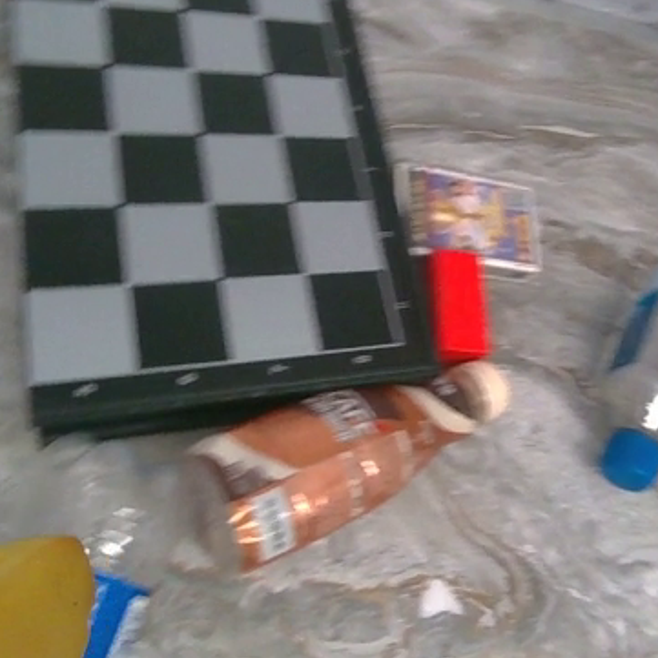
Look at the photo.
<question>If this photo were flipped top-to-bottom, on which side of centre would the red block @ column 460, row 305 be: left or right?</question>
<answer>right</answer>
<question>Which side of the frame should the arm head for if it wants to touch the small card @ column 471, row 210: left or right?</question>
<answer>right</answer>
